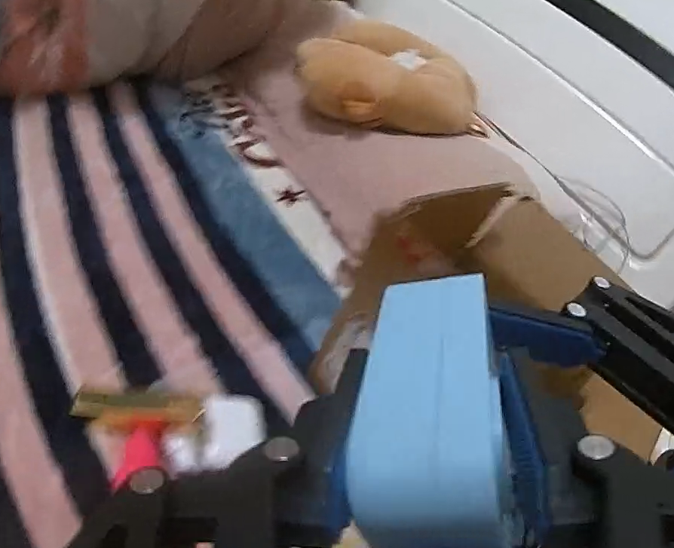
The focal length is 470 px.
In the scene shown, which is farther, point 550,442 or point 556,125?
point 556,125

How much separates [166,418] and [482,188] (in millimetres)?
264

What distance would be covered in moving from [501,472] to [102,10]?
0.54 meters

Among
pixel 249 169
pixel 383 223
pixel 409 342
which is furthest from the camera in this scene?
pixel 249 169

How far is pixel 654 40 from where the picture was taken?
22.44 inches

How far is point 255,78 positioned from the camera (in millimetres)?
651

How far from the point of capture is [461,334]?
0.11 meters

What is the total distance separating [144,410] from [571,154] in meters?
0.74

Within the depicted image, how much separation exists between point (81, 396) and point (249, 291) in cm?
18.5

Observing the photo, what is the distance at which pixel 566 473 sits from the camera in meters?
0.07

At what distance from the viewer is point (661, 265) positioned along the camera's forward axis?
62.2 cm

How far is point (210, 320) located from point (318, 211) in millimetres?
214

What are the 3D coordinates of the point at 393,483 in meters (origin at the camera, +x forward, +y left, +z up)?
(0.079, -0.009, -0.039)

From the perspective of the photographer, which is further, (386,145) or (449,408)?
(386,145)

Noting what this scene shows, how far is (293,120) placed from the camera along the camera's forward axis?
0.59m

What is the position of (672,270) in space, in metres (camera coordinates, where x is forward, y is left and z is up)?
(0.611, -0.541, -0.004)

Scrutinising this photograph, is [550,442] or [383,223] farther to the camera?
[383,223]

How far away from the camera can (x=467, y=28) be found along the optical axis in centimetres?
80.1

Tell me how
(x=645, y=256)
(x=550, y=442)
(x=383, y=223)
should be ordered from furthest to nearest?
(x=645, y=256) > (x=383, y=223) > (x=550, y=442)

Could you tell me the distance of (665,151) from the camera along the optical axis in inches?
23.34

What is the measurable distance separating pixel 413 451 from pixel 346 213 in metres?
0.42

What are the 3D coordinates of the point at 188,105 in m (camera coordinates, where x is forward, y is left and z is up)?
(0.589, 0.215, 0.225)

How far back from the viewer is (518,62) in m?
0.74
